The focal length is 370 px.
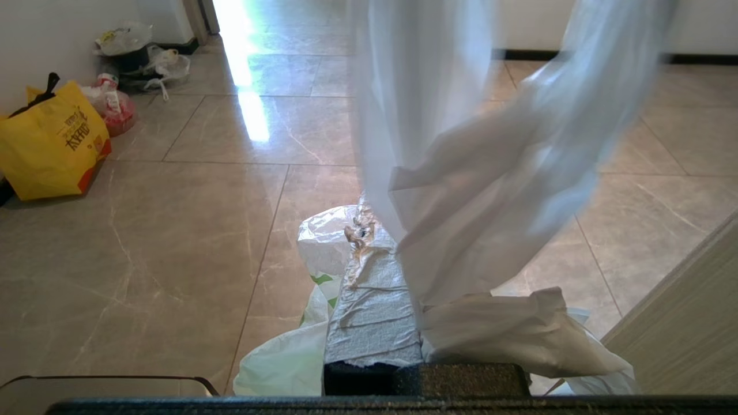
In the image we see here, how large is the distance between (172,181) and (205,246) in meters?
0.305

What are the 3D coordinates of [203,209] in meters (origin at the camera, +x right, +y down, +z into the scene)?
(-0.470, 0.003, 1.048)

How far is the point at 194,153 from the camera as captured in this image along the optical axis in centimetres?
122.4

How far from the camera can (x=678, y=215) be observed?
106.4 centimetres

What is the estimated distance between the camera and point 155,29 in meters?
1.681

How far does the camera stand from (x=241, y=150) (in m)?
1.233

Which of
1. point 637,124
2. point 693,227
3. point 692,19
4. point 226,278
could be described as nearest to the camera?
point 226,278

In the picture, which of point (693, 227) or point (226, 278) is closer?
point (226, 278)

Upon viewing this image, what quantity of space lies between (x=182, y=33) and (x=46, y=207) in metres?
1.042

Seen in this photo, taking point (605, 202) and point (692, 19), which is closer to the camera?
point (605, 202)

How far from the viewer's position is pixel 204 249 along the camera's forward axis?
37.41 inches

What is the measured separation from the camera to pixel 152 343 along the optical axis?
0.776 m

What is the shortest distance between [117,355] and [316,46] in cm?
153.4

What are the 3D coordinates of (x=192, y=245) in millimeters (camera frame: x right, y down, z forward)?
(-458, 95, 959)

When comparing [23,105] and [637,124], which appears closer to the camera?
[23,105]

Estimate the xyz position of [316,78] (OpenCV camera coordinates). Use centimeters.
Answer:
(-22.7, -55.1, 157.7)

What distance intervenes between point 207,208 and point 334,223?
91.0 centimetres

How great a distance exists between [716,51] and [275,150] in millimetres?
2031

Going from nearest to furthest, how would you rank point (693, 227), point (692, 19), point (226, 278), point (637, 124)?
point (226, 278) < point (693, 227) < point (637, 124) < point (692, 19)

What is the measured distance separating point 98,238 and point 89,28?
900 mm

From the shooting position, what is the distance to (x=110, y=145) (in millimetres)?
1230

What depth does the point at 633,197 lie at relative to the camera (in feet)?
3.654

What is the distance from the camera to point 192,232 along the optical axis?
99.0cm
